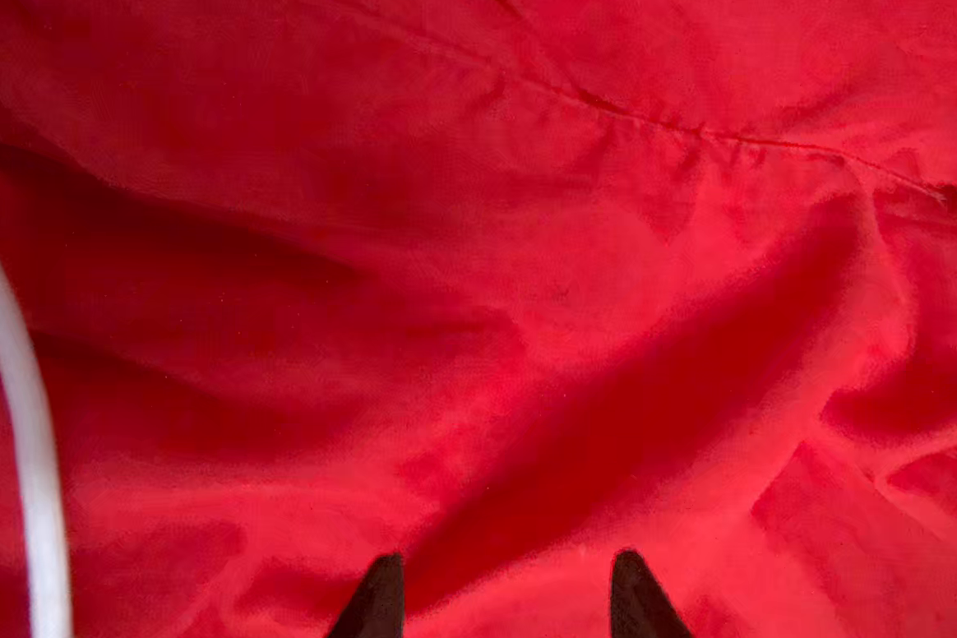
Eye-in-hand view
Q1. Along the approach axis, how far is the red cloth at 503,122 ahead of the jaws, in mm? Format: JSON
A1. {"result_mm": 91}

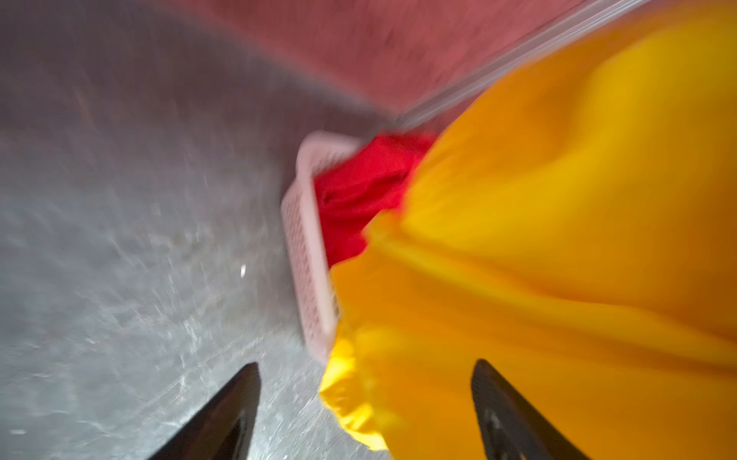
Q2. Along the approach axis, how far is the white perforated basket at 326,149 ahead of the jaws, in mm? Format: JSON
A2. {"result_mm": 232}

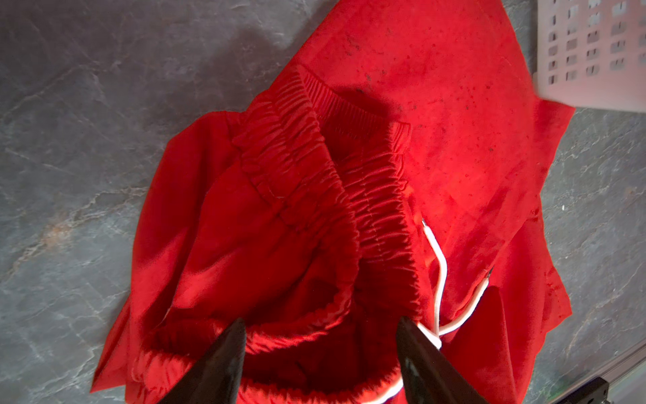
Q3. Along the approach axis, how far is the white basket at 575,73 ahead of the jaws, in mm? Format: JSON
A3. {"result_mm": 143}

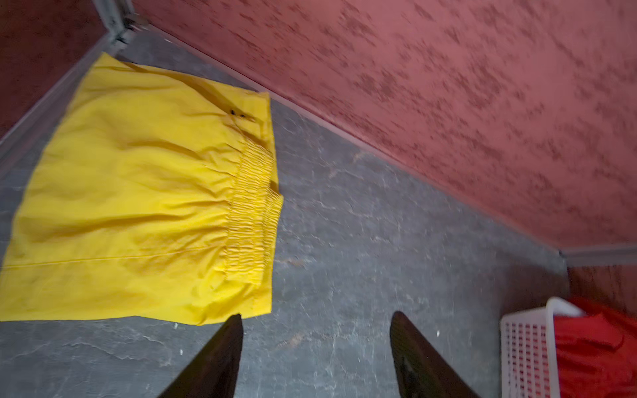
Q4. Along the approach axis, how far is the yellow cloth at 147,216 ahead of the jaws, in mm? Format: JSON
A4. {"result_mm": 169}

